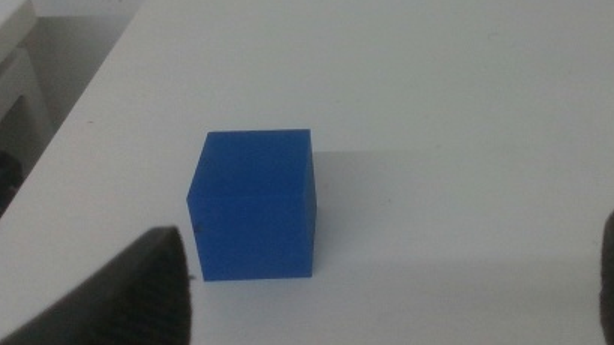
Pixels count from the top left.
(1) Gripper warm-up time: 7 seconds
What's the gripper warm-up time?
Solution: The gripper warm-up time is 7 seconds.
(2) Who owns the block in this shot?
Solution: I can't tell who owns the block from a photo.
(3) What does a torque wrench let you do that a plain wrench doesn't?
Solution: It lets you tighten a fastener to a specific set torque.
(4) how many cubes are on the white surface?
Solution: Just one
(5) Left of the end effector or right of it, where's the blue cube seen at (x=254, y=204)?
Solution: left
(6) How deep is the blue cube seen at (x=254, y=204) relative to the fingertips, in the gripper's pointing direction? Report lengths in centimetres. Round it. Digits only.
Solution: 16
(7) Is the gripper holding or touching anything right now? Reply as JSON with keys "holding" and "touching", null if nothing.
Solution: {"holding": null, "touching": null}
